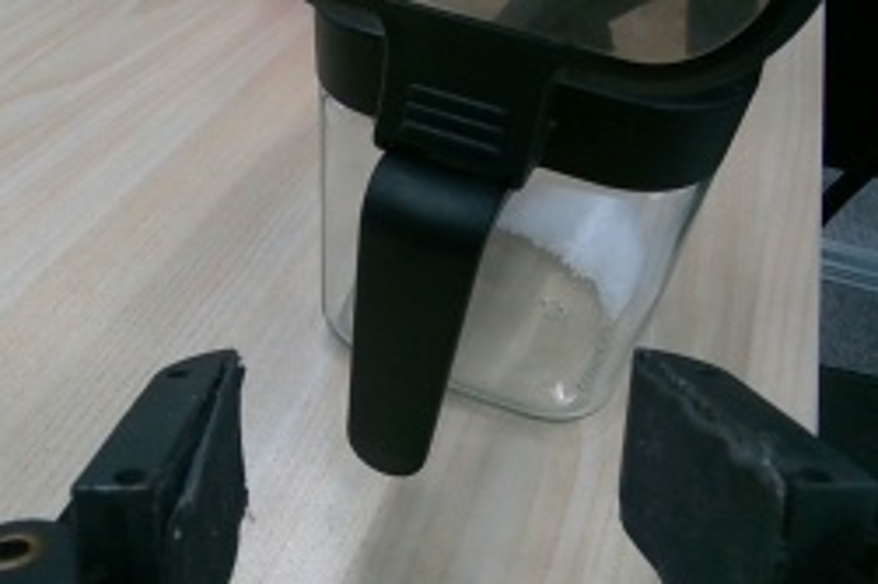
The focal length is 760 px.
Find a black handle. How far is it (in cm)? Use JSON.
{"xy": [432, 204], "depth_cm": 10.5}
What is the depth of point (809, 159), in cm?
25.0
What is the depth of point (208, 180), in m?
0.226
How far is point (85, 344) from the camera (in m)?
0.182
